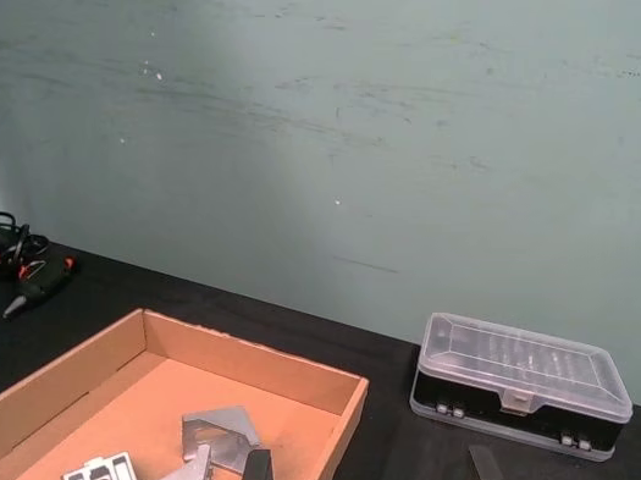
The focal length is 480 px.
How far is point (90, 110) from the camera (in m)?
0.832
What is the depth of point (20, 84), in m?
0.864
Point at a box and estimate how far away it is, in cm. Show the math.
Position in the image: (530, 387)
Edges: (419, 360), (631, 413)
Size in the image = sqrt((631 - 419)^2 + (413 - 360)^2) = 219 px
True size ≈ 15.4 cm
Depth = focal length * true size / size in the image = 480 * 15.4 / 219 = 33.8 cm
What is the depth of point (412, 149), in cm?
66.6
